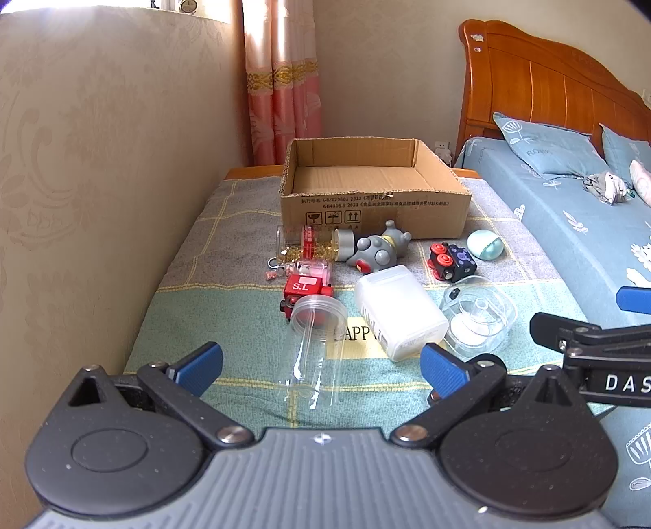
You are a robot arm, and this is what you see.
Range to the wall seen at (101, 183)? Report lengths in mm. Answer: About 244 millimetres.
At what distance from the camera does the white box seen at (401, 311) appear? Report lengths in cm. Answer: It's roughly 27 centimetres from the lens.
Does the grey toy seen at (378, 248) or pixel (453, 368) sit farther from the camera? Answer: The grey toy seen at (378, 248) is the more distant one.
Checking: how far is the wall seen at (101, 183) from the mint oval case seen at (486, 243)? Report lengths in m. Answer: Straight line: 0.48 metres.
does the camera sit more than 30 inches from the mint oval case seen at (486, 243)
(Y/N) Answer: N
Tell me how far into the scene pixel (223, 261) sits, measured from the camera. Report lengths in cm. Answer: Estimated at 38 centimetres.
